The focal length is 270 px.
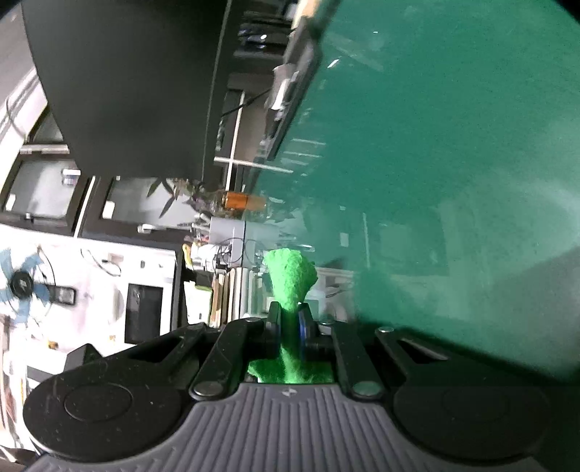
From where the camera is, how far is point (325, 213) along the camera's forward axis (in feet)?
0.761

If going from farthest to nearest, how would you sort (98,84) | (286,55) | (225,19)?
(286,55) > (98,84) > (225,19)

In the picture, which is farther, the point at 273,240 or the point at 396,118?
the point at 273,240

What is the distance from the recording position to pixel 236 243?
0.708 metres

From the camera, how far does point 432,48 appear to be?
10.5cm

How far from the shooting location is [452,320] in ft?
0.305

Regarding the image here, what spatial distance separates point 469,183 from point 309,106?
0.270 meters

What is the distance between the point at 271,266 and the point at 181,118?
0.390 meters

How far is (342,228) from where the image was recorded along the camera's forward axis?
20.1 cm

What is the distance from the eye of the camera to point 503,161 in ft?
0.241

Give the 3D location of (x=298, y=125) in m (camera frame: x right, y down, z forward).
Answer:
(0.016, -0.166, 0.348)

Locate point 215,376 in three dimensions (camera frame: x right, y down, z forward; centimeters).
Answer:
(-1.8, 3.3, 6.0)

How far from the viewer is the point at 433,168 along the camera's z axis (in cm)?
11.3

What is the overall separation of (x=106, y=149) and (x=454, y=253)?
0.604 meters

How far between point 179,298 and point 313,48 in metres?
1.089

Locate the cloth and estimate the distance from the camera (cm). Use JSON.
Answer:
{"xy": [290, 275], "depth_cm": 15.0}

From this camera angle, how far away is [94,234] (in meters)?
1.173

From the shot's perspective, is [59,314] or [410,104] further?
[59,314]
